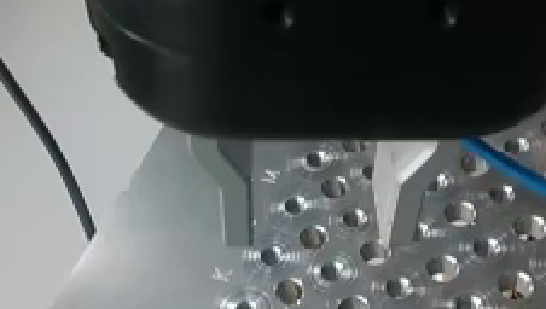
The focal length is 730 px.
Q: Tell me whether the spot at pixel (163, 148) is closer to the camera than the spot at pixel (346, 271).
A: No
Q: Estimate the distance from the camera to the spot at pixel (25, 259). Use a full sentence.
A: The spot at pixel (25, 259) lies at roughly 1.091 meters from the camera.
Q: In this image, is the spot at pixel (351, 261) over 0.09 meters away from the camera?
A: Yes
